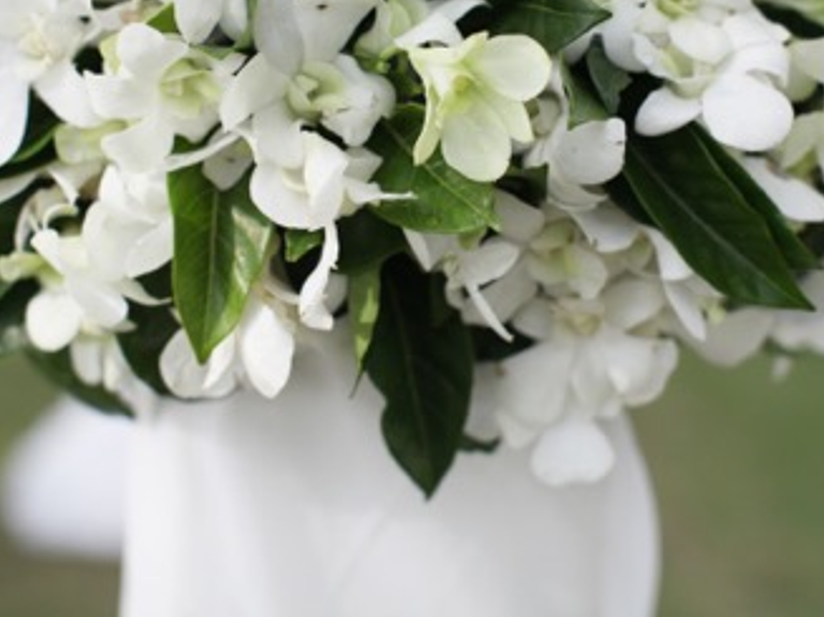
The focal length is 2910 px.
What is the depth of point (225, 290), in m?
0.692
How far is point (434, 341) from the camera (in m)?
0.729
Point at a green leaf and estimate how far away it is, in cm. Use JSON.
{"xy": [422, 376], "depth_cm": 72.7}
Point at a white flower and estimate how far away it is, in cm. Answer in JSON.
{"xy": [11, 33], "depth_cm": 71.0}
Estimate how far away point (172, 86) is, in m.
0.679
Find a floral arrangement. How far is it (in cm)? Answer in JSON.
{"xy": [384, 89], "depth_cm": 68.7}
